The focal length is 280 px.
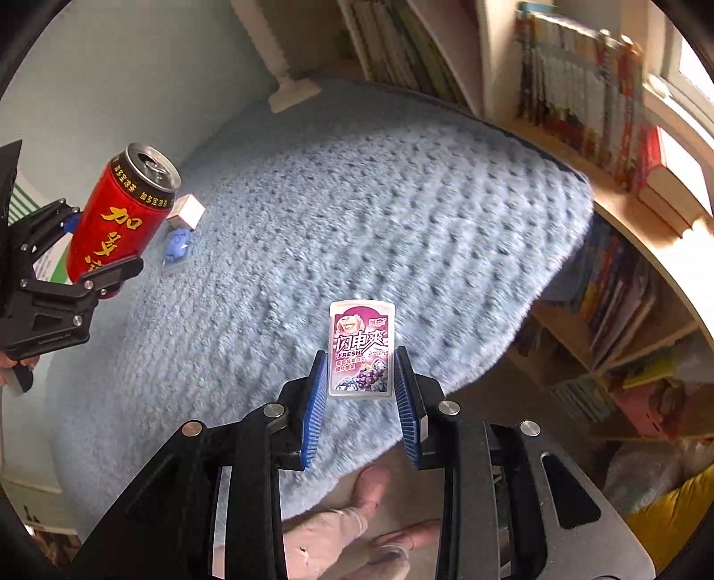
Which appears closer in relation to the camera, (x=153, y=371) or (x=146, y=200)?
(x=146, y=200)

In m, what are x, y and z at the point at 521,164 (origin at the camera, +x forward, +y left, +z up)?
(0.248, -0.184, 0.144)

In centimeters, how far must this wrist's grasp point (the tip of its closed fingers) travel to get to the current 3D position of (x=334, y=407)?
9.5

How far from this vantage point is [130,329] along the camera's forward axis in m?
0.318

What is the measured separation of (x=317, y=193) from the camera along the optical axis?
0.305 m

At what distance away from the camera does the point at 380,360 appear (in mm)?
121

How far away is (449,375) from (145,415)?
36.6 centimetres

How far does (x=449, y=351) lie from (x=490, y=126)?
0.292 metres

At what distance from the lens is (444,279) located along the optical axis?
22.3cm

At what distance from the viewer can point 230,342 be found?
25.3 cm

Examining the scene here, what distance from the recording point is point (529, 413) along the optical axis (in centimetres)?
74.6

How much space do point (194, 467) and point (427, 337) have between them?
0.605ft

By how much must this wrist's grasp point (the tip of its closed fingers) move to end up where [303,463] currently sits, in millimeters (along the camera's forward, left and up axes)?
(-65, 17, -12)

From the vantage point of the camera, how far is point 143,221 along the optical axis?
12.6 cm

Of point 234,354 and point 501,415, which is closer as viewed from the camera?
point 234,354

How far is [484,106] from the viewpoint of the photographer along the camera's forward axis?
0.276 meters

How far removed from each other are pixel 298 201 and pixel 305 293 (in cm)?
12.3

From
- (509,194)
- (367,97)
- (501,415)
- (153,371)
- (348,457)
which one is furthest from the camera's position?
(501,415)

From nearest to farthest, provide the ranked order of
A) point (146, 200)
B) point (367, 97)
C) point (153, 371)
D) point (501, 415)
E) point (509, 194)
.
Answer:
point (146, 200), point (509, 194), point (153, 371), point (367, 97), point (501, 415)

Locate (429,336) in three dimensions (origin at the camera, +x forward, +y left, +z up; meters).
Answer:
(0.207, -0.054, -0.036)

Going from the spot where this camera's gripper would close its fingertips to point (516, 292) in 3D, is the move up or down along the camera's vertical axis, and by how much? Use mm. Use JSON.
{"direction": "up", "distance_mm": 35}

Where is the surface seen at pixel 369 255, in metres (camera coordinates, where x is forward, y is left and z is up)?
(0.251, -0.009, 0.032)

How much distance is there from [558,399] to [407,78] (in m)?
1.010

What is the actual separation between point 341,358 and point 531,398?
952mm

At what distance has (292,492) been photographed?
181mm

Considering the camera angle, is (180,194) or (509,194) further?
(180,194)

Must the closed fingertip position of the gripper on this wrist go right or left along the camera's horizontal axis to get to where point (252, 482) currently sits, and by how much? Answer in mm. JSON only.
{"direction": "left", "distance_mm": 25}
